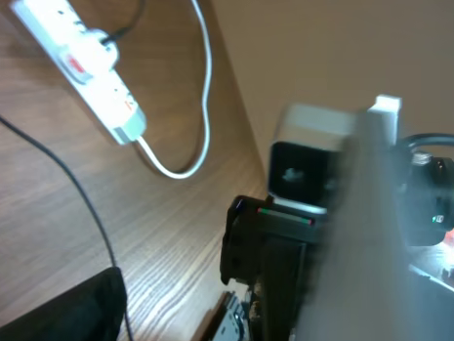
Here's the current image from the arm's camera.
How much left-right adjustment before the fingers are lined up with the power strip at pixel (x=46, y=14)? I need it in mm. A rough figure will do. 254 millimeters left
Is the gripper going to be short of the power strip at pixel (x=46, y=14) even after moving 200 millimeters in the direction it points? yes
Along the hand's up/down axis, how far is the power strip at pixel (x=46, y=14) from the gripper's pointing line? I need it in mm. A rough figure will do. 78 millimeters up
